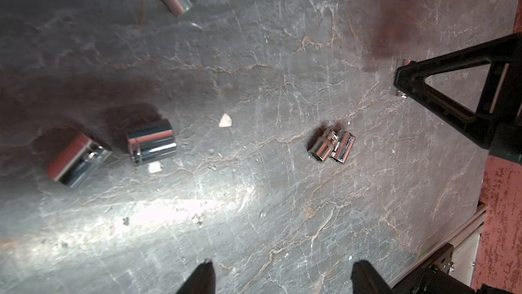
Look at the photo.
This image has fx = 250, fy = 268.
the shiny socket near (151, 140) horizontal offset from tool tip: left: 6 centimetres
the shiny socket near (151, 140) vertical offset from gripper line, end-effector frame: up: 3 centimetres
